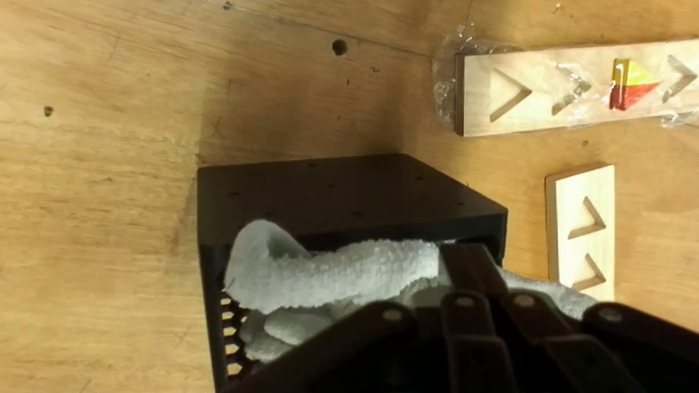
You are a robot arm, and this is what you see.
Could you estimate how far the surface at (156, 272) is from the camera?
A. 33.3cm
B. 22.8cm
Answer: A. 33.3cm
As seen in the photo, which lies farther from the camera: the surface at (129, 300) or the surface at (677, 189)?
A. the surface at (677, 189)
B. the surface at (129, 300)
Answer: A. the surface at (677, 189)
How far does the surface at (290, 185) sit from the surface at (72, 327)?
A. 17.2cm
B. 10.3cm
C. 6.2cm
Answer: A. 17.2cm
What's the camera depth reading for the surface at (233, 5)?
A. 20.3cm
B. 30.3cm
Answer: B. 30.3cm
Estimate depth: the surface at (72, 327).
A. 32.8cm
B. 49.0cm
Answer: A. 32.8cm
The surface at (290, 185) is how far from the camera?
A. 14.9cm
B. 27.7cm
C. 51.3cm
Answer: B. 27.7cm
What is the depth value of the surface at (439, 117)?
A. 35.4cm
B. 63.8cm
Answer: A. 35.4cm
